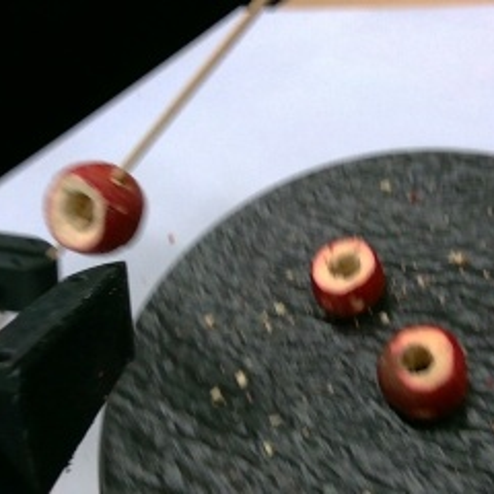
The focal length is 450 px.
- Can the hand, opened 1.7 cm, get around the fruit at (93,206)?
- No
